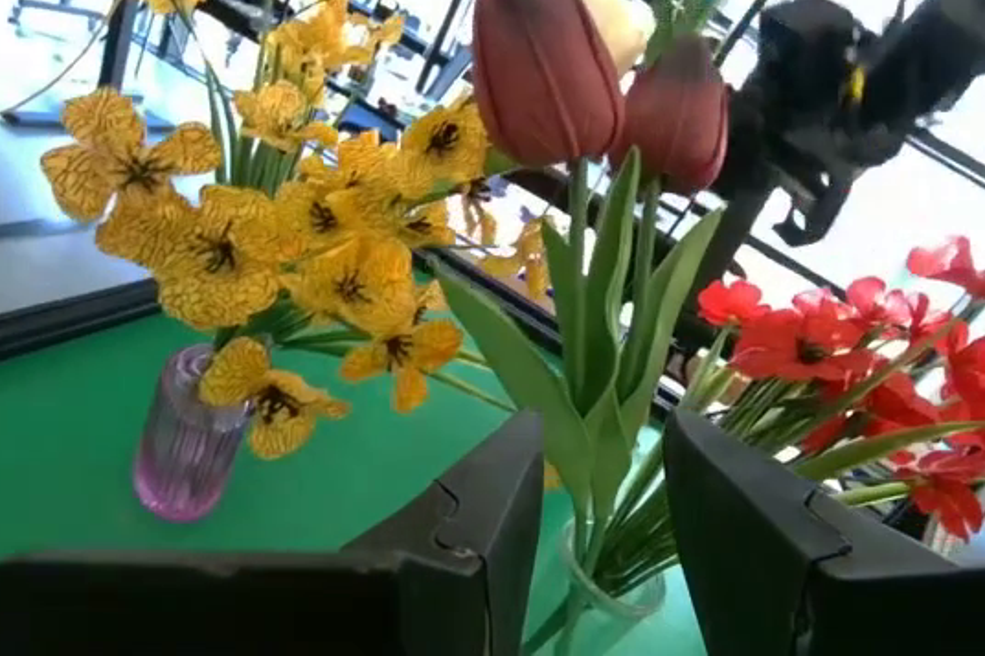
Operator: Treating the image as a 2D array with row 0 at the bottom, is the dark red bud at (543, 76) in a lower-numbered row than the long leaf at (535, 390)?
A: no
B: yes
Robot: A
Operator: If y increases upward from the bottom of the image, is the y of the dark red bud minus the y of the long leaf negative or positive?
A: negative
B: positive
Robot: B
